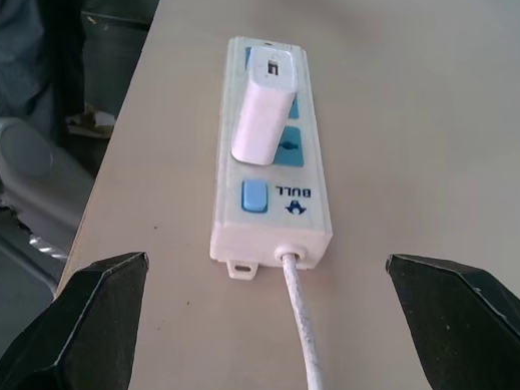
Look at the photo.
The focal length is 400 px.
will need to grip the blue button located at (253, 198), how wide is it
1.2 cm
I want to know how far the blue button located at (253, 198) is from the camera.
18.4 cm
